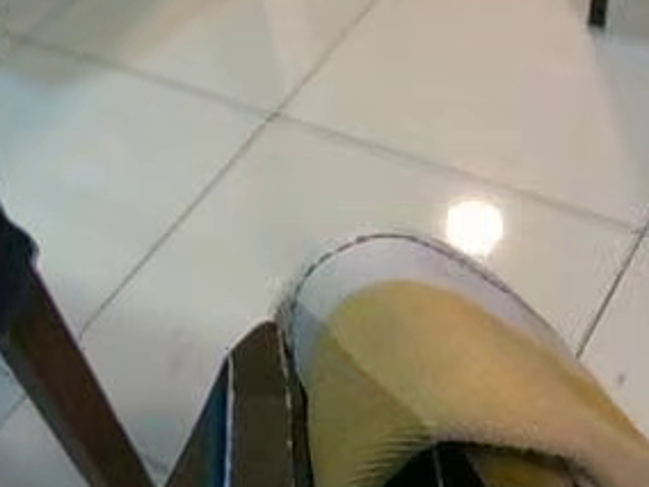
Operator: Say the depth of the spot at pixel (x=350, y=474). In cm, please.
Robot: 7 centimetres
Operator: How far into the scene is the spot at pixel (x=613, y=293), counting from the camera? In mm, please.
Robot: 1091 millimetres
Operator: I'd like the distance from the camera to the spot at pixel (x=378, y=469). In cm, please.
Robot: 7 centimetres
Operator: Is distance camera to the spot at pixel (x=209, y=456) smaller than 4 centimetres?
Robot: no
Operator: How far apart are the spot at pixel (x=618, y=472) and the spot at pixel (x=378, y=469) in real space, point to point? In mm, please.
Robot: 22 millimetres
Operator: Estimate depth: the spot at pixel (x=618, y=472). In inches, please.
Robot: 3 inches
